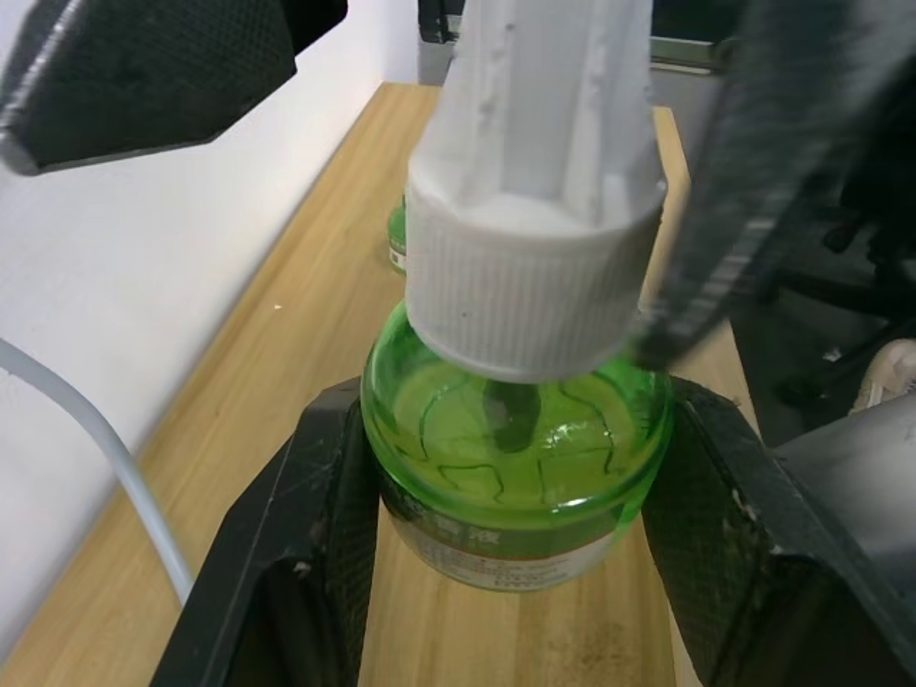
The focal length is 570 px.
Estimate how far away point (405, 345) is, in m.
0.072
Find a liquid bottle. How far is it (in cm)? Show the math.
Location: (517, 458)
Endpoints: (364, 425), (644, 498)
Apparent size = sqrt((644 - 364)^2 + (498 - 425)^2) = 289 px
Physical size ≈ 3.7 cm
Depth = focal length * physical size / apparent size = 570 * 3.7 / 289 = 7.3 cm
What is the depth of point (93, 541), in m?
0.246
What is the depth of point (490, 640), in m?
0.218
